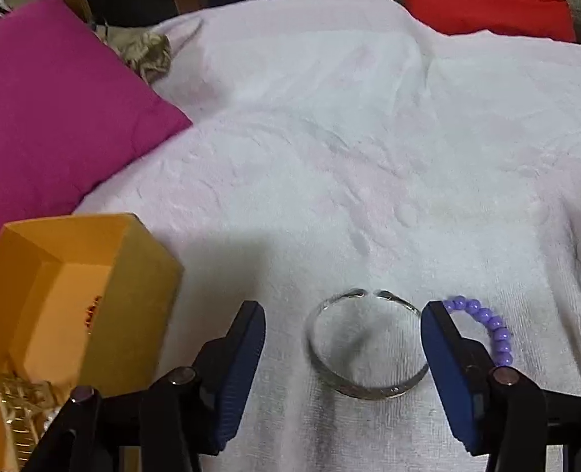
1. what depth is the orange box at (53, 318) at
In mm, please.
248 mm.
2. how far away is the white bedspread at (397, 146) from the camera in this shot
In mm, please.
293 mm.
3. What's the camera's distance to the surface at (326, 112)? In mm, please.
362 mm.
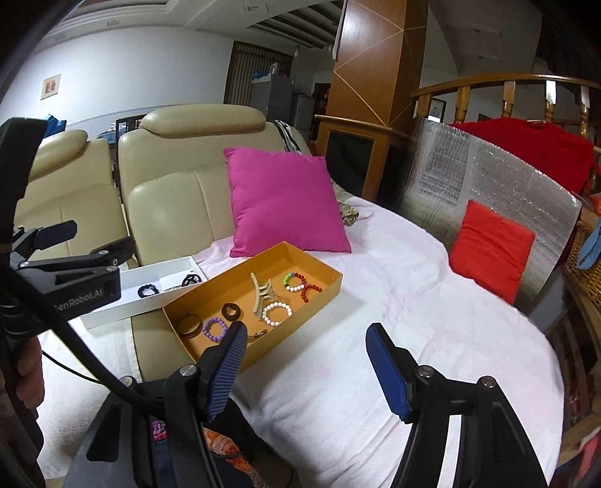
4. what depth is the white cover at (394, 319) at
In mm, please.
531 mm.
5. how far away is the surface at (304, 383) from the camera in this shot
In mm, please.
374 mm.
6. What's the camera's distance to the surface at (194, 304)? In mm, please.
474 mm.
